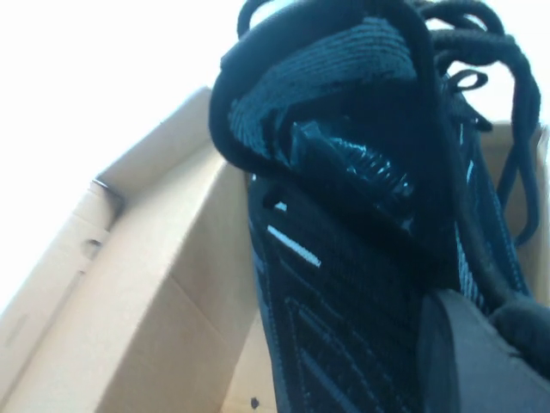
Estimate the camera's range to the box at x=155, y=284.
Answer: 34.1 centimeters
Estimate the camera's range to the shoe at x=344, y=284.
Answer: 12.6 centimeters
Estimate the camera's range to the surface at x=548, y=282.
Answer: 26.1 centimeters
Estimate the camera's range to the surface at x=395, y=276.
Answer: 12.5 centimeters
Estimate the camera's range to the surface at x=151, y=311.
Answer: 32.6 centimeters
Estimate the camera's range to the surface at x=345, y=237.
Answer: 12.7 centimeters
